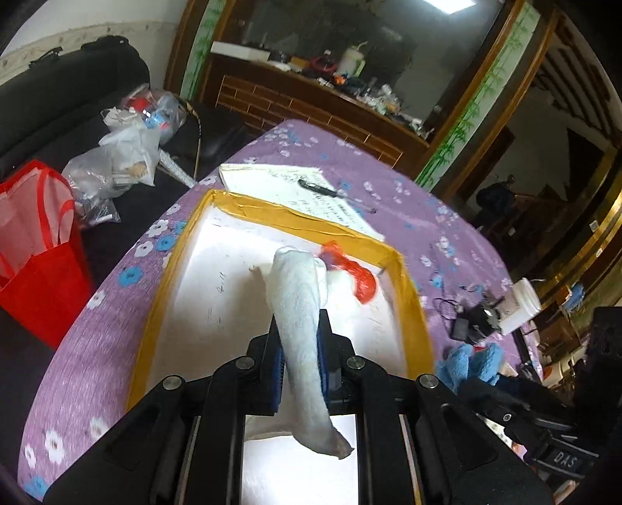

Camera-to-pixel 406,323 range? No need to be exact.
roughly 232 mm
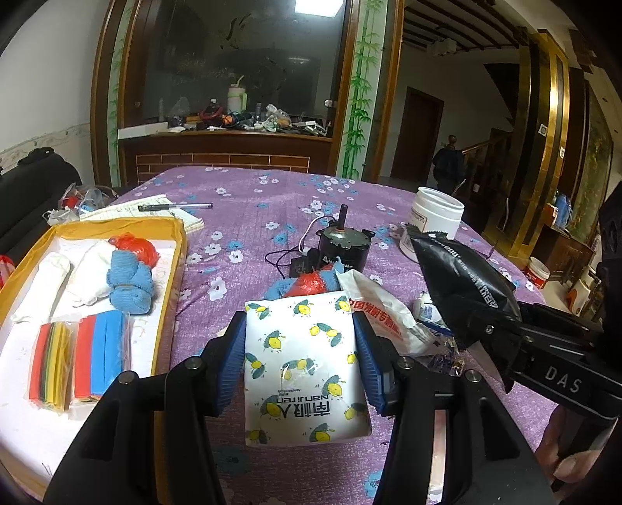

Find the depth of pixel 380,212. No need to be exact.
roughly 516 mm
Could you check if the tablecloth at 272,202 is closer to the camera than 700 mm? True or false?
true
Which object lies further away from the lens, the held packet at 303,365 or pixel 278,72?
pixel 278,72
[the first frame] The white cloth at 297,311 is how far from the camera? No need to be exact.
roughly 98 mm
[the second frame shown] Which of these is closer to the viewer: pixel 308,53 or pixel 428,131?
pixel 308,53
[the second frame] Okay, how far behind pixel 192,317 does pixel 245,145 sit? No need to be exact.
roughly 855 mm
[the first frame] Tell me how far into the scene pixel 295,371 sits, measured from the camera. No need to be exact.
roughly 79 mm
